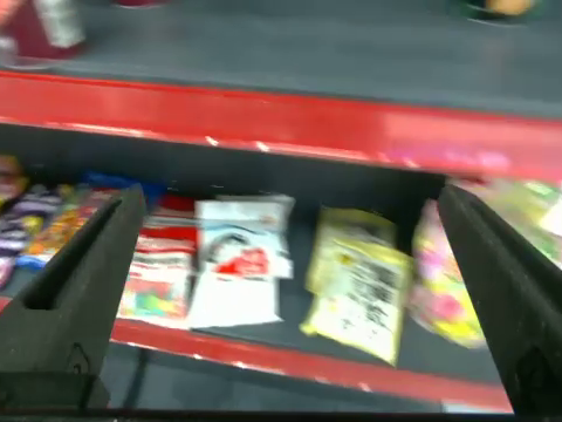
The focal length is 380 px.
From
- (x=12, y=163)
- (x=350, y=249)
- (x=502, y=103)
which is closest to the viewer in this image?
(x=502, y=103)

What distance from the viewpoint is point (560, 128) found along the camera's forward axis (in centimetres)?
25.0

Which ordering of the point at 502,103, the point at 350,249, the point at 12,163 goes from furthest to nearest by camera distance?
the point at 12,163 → the point at 350,249 → the point at 502,103

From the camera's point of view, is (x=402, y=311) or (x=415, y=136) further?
(x=402, y=311)

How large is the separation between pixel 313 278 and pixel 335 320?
8.7cm

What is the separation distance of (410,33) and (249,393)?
33.05 inches

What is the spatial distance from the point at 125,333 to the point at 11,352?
60.1cm

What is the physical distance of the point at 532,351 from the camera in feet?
0.270

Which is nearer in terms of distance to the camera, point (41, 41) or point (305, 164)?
point (41, 41)

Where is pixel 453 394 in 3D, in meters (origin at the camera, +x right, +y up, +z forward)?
(0.247, -0.263, 0.564)

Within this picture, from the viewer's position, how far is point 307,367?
0.580 meters

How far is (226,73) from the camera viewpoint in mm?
284

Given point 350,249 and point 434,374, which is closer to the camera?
point 434,374

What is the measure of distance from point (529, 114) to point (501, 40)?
0.395ft

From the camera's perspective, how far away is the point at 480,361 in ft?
1.874

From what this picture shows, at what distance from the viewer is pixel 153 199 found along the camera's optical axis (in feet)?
2.503

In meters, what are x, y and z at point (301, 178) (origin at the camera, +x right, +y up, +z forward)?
(0.039, 0.060, 0.733)

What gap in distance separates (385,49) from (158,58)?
0.605ft

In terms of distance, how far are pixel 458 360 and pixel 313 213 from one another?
1.104 feet

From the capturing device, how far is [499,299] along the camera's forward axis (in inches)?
3.71

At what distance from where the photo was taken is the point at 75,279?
3.21 inches

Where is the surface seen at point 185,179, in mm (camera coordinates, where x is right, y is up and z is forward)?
(-195, 63, 780)

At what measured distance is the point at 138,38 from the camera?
335 millimetres
